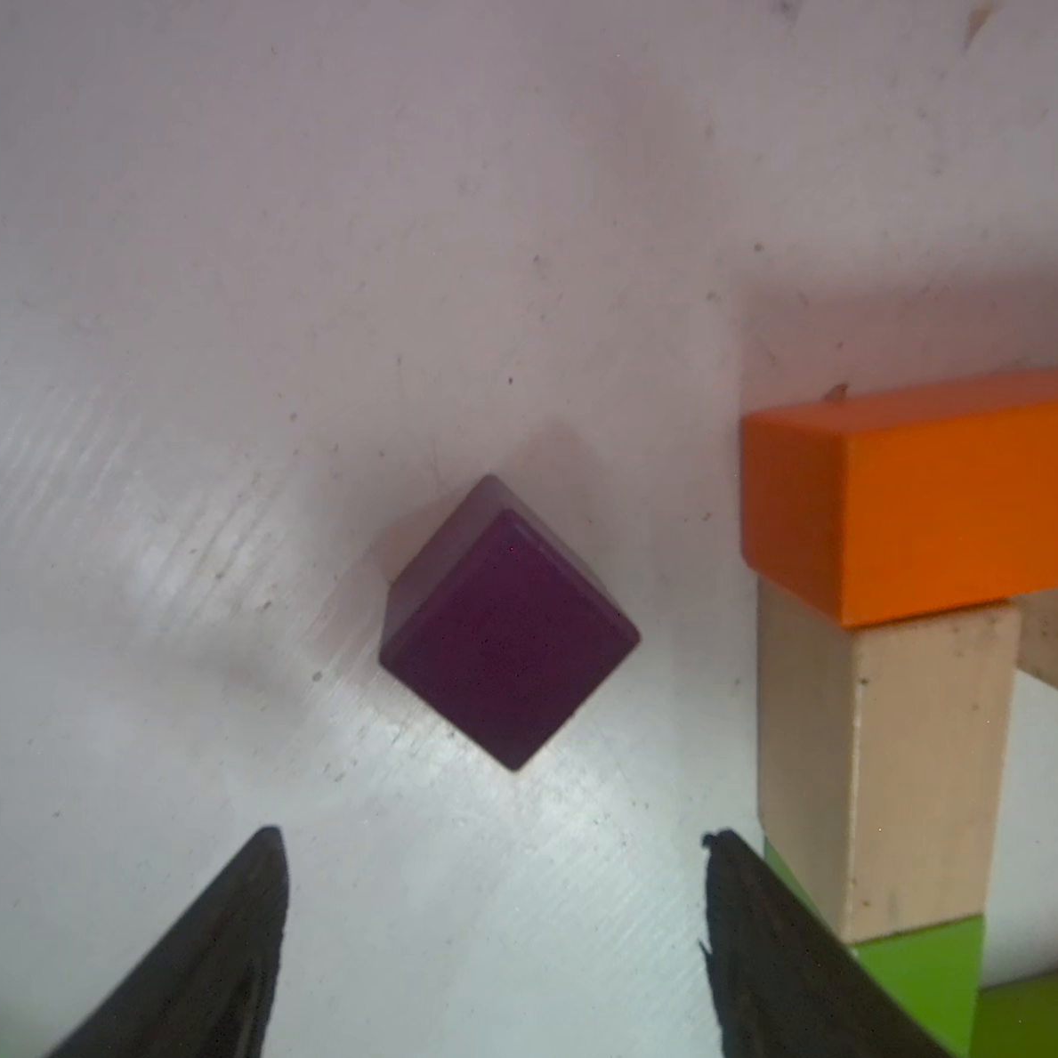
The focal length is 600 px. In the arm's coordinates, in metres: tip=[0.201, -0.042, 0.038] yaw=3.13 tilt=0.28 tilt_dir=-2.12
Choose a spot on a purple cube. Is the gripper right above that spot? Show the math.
Purple cube: pixel (505, 628)
Where the gripper would land: (465, 748)
Gap right in the picture ~ 0.004 m
Gap up in the picture ~ 0.037 m
Picture right, in the arm's axes = (cos(yaw), sin(yaw)) = (cos(3.13), sin(3.13)) = (-1.000, 0.012)
Picture up, in the arm's axes = (-sin(yaw), cos(yaw)) = (-0.012, -1.000)
Move = gap right * picture right + gap up * picture up = 0.004 * (-1.000, 0.012) + 0.037 * (-0.012, -1.000) = (-0.004, -0.037) m
Goal = tip + move = (0.201, -0.042) + (-0.004, -0.037) = (0.197, -0.079) m
Distance to move = sqrt((-0.004)**2 + (-0.037)**2) = 0.037 m
Lined up (within 0.02 m)? 0.037 >= 0.02, so no
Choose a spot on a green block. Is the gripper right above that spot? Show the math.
Green block: pixel (1045, 1025)
Where the gripper would land: (465, 748)
Gap right in the picture ~ 0.144 m
Gap up in the picture ~ -0.079 m
Picture right, in the arm's axes = (cos(yaw), sin(yaw)) = (cos(3.13), sin(3.13)) = (-1.000, 0.012)
Picture up, in the arm's axes = (-sin(yaw), cos(yaw)) = (-0.012, -1.000)
Move = gap right * picture right + gap up * picture up = 0.144 * (-1.000, 0.012) + (-0.079) * (-0.012, -1.000) = (-0.143, 0.081) m
Goal = tip + move = (0.201, -0.042) + (-0.143, 0.081) = (0.058, 0.039) m
Distance to move = sqrt((-0.143)**2 + 0.081**2) = 0.164 m
Lined up (within 0.02 m)? 0.164 >= 0.02, so no
